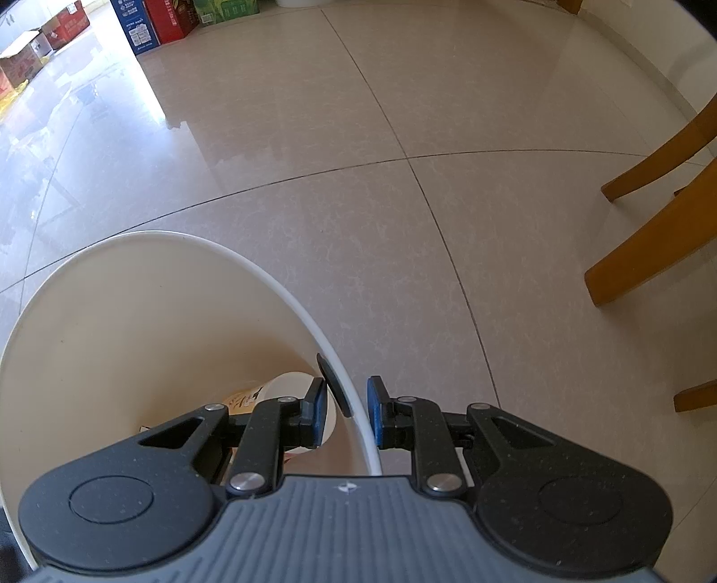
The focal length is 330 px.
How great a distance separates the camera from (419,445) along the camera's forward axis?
7.6 centimetres

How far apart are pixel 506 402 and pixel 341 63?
693 mm

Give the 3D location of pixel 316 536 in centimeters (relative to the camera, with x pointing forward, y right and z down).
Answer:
(4.7, -0.6, 3.6)

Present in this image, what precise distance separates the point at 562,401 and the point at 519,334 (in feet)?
0.37

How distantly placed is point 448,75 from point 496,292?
1.677ft

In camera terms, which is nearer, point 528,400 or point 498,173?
point 528,400

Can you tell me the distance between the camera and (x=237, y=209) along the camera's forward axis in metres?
0.44

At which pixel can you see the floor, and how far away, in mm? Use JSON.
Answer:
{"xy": [403, 224], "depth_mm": 453}

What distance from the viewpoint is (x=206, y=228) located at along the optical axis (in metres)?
0.43

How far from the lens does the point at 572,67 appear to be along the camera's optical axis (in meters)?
0.67

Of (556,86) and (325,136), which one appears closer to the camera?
(325,136)

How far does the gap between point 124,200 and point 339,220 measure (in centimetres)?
36.1

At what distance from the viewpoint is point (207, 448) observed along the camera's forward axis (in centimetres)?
7.1

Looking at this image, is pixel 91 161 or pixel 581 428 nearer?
pixel 581 428

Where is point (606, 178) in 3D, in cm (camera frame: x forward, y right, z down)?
(52.1, 54.4, -29.5)

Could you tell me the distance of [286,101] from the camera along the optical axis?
0.52 metres

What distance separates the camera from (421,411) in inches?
3.65

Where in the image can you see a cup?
(287, 389)

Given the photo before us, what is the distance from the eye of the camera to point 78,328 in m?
0.18
